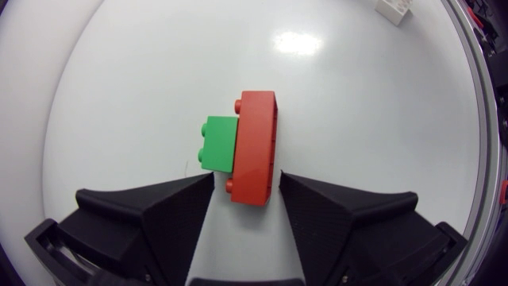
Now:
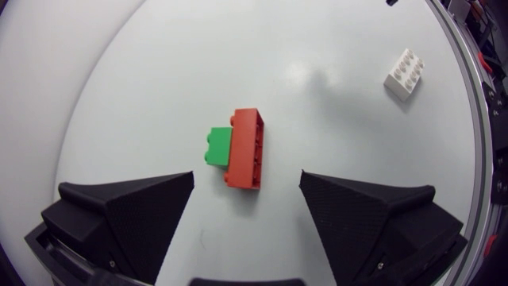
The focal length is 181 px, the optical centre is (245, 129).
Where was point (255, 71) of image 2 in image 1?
out of view
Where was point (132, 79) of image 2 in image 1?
[116, 33]
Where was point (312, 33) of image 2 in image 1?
out of view
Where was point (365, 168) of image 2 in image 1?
[370, 78]
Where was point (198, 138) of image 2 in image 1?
[184, 62]
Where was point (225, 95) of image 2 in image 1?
[211, 20]
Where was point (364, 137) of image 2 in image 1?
[363, 49]
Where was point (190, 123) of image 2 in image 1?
[175, 50]
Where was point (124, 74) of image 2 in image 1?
[108, 31]
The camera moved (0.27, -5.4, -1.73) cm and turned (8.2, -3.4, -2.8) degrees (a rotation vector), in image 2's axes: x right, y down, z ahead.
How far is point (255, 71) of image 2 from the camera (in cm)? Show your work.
Match in image 1: out of view, so can't triangulate
Depth by eye ≈ 19.7 cm
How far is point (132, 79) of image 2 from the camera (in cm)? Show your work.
Match in image 1: (116, 33)
Lens distortion: too large to triangulate
Depth by eye ≈ 27.5 cm
